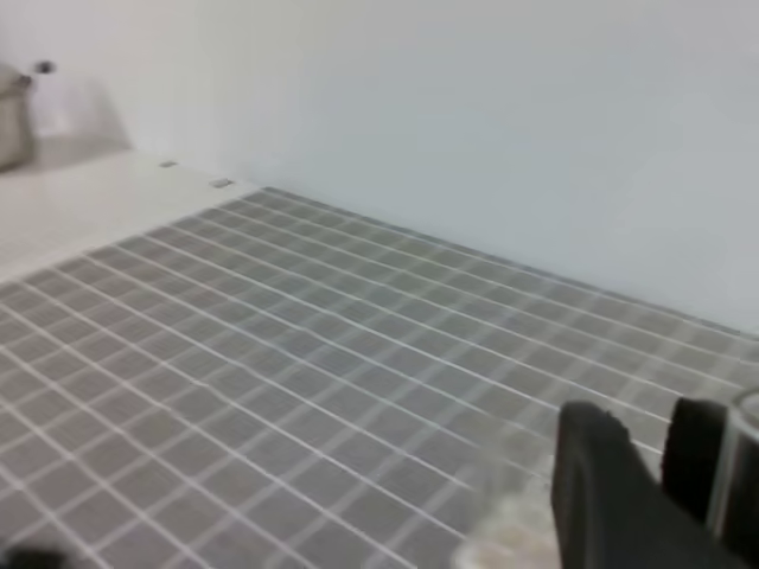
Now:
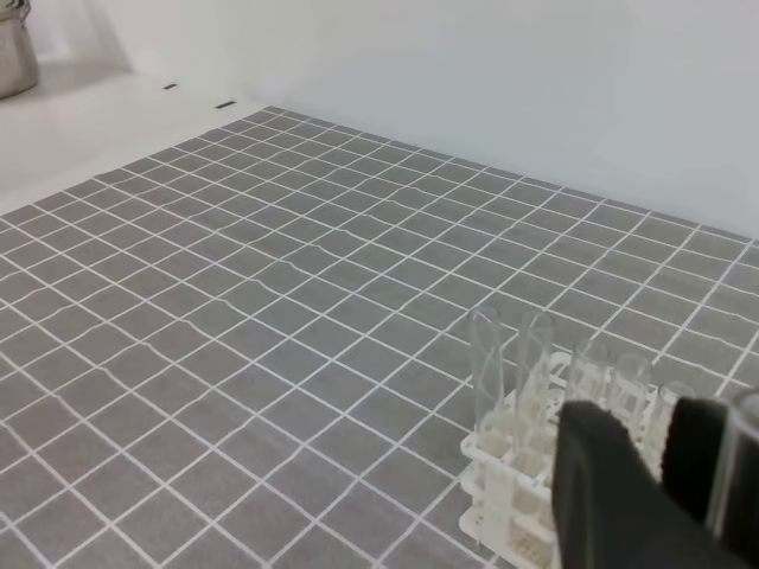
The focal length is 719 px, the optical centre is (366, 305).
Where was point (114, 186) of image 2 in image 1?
[105, 263]
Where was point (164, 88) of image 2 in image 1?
[162, 166]
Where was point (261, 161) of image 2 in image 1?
[256, 241]
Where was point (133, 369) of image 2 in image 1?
[112, 460]
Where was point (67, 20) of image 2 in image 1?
[68, 96]
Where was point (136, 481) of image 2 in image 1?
out of view
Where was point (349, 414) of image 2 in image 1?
[339, 516]
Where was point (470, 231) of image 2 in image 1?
[466, 319]
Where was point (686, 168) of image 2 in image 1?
[684, 262]
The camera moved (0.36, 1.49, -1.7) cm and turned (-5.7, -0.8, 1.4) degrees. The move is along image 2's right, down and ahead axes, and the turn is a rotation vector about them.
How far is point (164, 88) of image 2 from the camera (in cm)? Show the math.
In image 1: (162, 166)
Lens distortion: small
With the camera's turn undone = (162, 166) rotated by (5.7, 0.8, -1.4) degrees = (164, 96)
Parallax in y = 96 - 88 = 8 px, too small to triangulate
Depth: about 110.8 cm
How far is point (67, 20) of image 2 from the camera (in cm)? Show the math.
In image 1: (68, 96)
Lens distortion: small
With the camera's turn undone = (68, 96) rotated by (5.7, 0.8, -1.4) degrees = (64, 25)
Parallax in y = 25 - 20 = 5 px, too small to triangulate
Depth: about 126.3 cm
